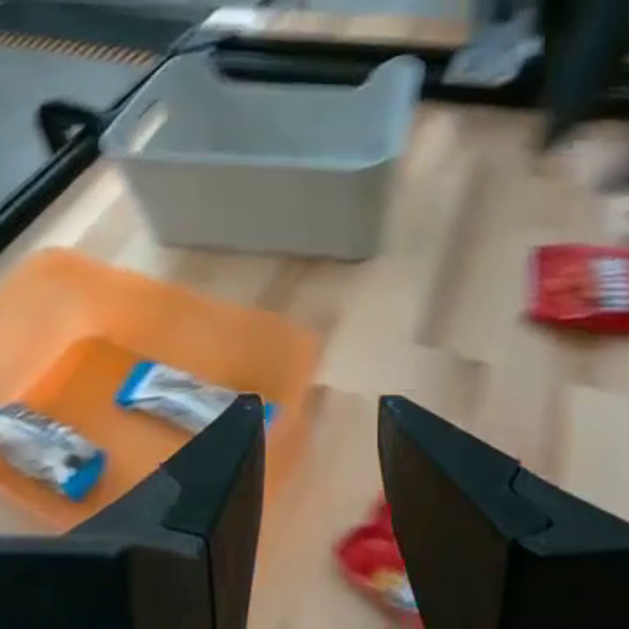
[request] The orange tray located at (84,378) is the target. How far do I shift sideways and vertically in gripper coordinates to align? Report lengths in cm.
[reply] 12.4 cm to the left, then 9.5 cm down.
